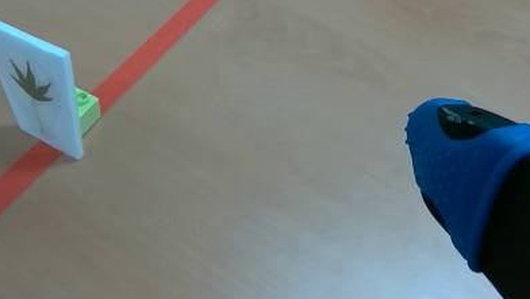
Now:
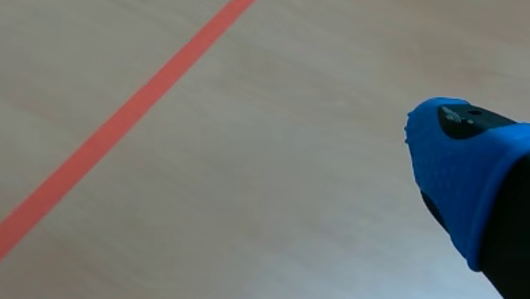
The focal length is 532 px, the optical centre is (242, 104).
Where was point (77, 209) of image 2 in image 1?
[78, 164]
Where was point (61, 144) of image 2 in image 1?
hidden
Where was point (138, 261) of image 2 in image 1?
[141, 219]
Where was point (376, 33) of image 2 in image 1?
out of view
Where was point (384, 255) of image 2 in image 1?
[393, 219]
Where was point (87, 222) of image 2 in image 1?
[88, 178]
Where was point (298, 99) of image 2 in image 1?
[307, 58]
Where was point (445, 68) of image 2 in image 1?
[460, 30]
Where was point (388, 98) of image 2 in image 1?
[401, 59]
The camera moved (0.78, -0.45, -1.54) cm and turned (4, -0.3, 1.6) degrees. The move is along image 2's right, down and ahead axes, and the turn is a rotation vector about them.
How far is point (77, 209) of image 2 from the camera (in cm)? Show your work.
Same point in image 1: (78, 164)
Lens distortion: small
Corrected for the turn = (78, 164) rotated by (-4, 0.3, -1.6) degrees = (82, 206)
Disparity in x = 82 - 77 = 5 px, too small to triangulate
Depth ≈ 36.8 cm
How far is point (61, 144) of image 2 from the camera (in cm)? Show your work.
Same point in image 1: hidden, so can't triangulate
Depth ≈ 40.4 cm
